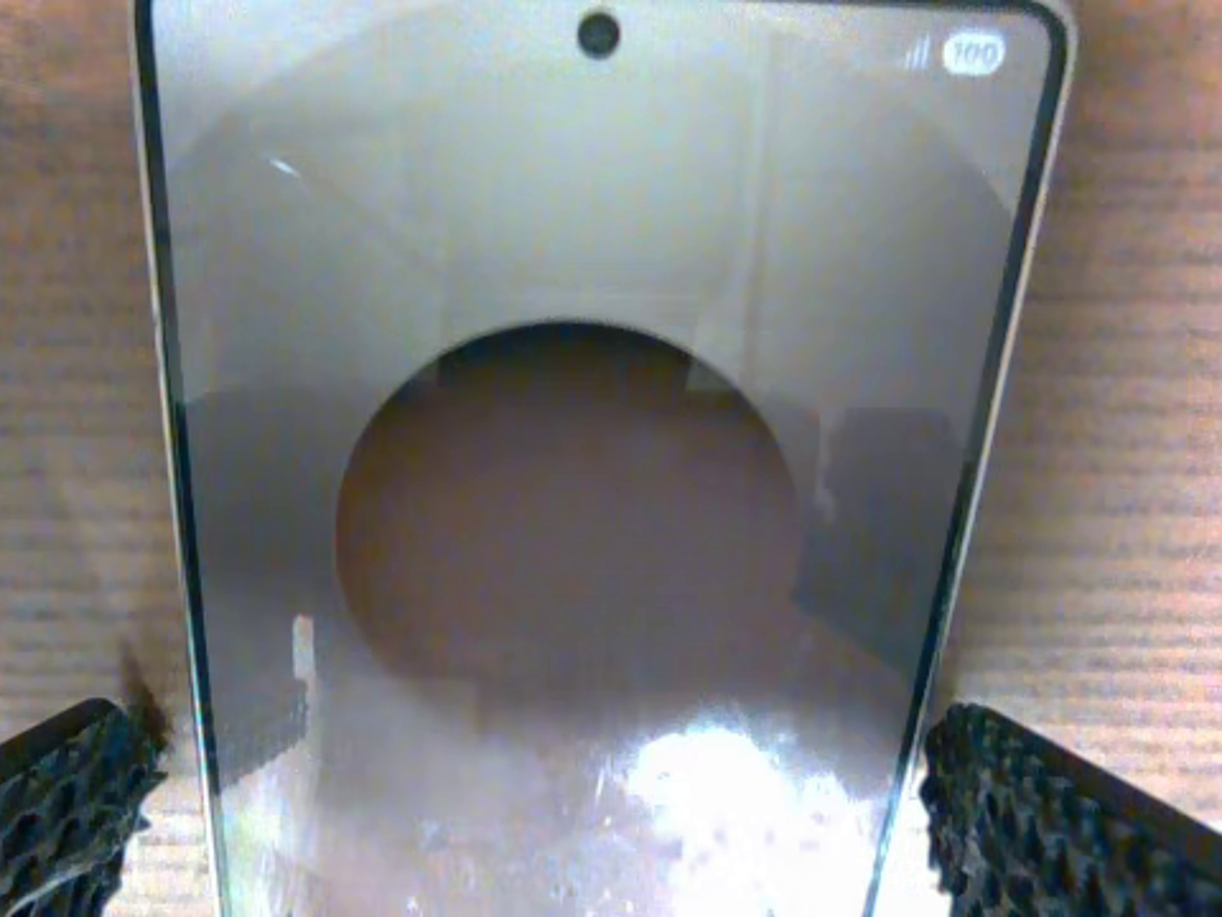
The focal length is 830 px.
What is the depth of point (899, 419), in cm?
7.9
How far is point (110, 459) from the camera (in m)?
0.089
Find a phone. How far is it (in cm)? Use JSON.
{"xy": [594, 250], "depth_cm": 7.4}
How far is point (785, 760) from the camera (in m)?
0.091
